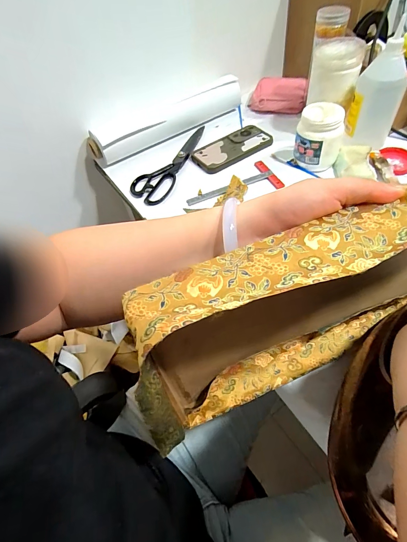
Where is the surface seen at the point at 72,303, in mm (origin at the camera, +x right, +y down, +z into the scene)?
(-136, 33, 314)

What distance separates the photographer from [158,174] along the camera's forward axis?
584mm

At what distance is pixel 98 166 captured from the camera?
2.156ft

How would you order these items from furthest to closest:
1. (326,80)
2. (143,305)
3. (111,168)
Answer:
(111,168)
(326,80)
(143,305)

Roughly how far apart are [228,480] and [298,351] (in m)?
0.26

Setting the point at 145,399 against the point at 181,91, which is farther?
the point at 181,91

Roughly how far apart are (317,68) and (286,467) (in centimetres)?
94.9

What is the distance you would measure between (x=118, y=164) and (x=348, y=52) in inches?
18.59

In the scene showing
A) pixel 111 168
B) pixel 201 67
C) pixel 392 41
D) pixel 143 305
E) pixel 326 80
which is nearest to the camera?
pixel 143 305

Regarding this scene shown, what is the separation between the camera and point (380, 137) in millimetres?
530

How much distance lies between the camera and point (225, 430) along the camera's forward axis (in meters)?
0.46

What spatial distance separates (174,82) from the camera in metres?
0.74

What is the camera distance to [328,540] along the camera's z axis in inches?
13.20

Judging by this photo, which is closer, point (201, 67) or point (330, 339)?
point (330, 339)

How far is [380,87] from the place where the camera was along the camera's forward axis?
1.580 ft

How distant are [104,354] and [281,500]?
50.0cm

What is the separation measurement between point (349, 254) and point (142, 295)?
0.505ft

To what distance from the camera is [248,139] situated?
0.61 metres

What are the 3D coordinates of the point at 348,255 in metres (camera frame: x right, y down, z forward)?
(0.105, -0.011, 0.210)

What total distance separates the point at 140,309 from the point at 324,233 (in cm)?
15.0

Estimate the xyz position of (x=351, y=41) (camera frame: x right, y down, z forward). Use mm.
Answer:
(253, -390, 498)

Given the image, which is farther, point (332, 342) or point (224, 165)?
point (224, 165)

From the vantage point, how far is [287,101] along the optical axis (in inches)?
26.29
